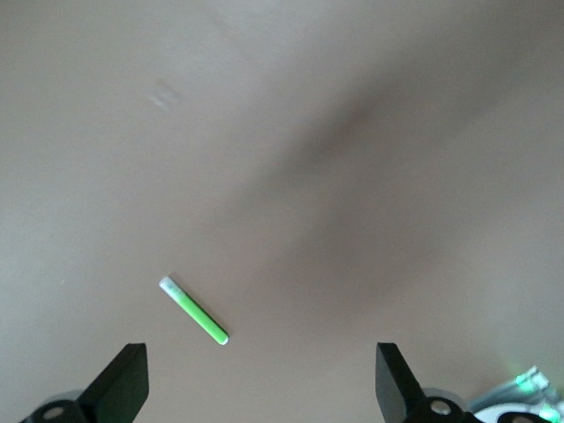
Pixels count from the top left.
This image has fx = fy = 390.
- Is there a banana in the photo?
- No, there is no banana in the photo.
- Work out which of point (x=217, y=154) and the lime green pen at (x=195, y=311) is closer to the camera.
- point (x=217, y=154)
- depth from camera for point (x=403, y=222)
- 477 mm or so.
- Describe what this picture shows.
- A slim bright green object with a pale end, like a pen or marker, lies on a plain greyish-beige surface, with two black gripper fingers at the bottom edge and something shiny with green light in the lower right corner.
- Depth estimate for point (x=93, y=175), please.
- It's roughly 465 mm from the lens.
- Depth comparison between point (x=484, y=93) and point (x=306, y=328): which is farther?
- Point (x=306, y=328) lies farther out.
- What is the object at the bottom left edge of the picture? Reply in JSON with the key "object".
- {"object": "black gripper finger"}
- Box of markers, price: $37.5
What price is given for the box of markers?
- The box of markers is priced at $37.5.
